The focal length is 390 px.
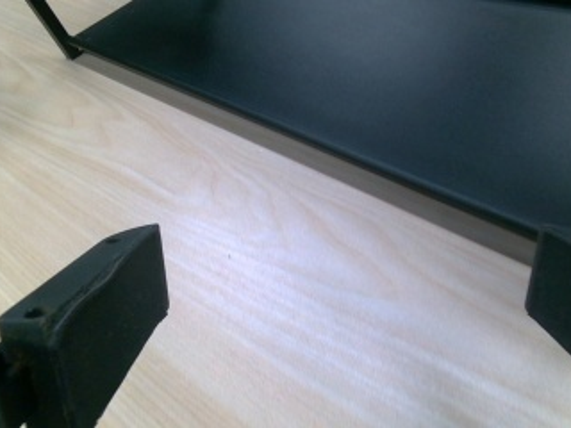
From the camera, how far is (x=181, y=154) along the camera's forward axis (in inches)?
9.48

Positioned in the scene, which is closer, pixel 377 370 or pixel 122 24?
pixel 377 370

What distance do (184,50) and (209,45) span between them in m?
0.02

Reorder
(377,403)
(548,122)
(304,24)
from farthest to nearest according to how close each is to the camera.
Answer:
1. (304,24)
2. (548,122)
3. (377,403)

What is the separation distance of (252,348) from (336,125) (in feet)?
0.42

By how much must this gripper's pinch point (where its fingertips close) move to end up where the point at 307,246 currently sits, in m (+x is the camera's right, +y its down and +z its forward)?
(-0.006, 0.009, 0.076)

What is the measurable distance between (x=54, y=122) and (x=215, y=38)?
5.09 inches

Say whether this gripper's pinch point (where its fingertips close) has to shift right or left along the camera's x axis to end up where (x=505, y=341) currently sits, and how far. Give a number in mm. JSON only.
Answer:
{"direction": "right", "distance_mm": 71}

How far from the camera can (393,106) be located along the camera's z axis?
0.731 feet

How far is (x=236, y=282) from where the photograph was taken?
18.2 cm

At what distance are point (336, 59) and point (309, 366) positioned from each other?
0.20 m

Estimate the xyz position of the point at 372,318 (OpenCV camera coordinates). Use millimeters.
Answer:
(37, 44, 162)

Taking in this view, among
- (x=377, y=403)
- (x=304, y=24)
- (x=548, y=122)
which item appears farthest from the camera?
(x=304, y=24)

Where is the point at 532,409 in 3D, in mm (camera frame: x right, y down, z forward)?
(89, 70, 133)

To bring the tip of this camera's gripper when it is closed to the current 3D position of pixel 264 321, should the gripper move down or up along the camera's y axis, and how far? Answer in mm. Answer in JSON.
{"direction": "down", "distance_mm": 40}

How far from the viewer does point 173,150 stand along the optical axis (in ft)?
0.80

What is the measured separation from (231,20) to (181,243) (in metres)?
0.20

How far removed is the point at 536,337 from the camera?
147mm

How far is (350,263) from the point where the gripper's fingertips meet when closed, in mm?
71

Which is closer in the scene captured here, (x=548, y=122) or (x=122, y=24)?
(x=548, y=122)

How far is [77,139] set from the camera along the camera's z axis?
0.27 m

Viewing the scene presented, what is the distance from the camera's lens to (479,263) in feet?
0.56

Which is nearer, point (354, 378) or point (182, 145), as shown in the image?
point (354, 378)

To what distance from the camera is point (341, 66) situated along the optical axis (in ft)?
0.83

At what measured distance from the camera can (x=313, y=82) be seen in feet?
0.81

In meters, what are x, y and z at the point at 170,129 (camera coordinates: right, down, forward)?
(-0.074, -0.055, 0.258)

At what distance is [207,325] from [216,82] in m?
0.16
